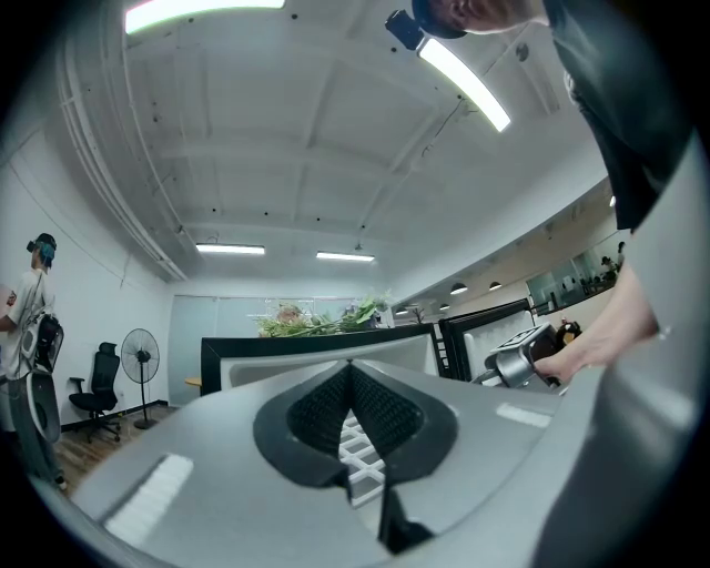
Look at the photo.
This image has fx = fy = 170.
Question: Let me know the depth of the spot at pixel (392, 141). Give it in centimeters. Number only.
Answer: 221.7

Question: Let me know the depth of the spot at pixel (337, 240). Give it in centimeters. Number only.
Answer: 440.9

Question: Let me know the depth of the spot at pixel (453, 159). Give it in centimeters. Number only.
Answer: 241.6

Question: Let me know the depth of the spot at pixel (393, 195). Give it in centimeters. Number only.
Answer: 317.6

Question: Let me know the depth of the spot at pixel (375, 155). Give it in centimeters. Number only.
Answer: 245.0

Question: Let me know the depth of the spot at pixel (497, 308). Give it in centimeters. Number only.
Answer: 36.0

